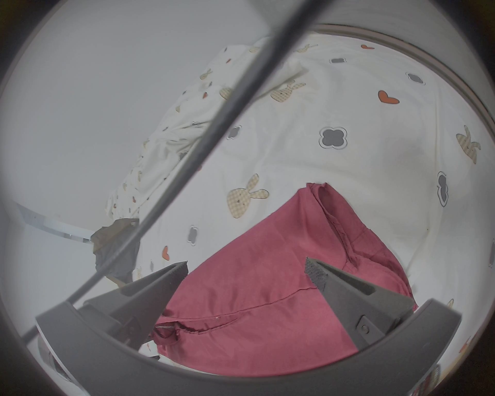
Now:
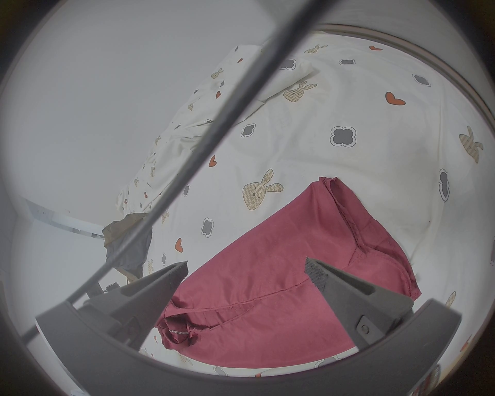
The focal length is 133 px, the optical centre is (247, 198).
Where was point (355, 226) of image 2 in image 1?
[346, 236]
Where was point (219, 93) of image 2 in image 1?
[206, 94]
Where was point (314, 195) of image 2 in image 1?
[301, 202]
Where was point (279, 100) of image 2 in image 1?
[266, 101]
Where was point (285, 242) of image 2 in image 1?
[270, 253]
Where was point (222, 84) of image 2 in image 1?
[210, 85]
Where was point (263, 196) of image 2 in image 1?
[248, 203]
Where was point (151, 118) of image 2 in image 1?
[139, 120]
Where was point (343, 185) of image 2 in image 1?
[333, 191]
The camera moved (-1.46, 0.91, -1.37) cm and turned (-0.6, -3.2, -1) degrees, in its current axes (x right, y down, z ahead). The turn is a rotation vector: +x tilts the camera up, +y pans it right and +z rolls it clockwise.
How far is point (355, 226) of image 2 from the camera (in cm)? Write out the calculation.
In image 1: (346, 236)
Lens distortion: too large to triangulate
Depth ≈ 13.0 cm
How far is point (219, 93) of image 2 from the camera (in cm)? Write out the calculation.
In image 1: (206, 94)
Lens distortion: too large to triangulate
Depth ≈ 41.6 cm
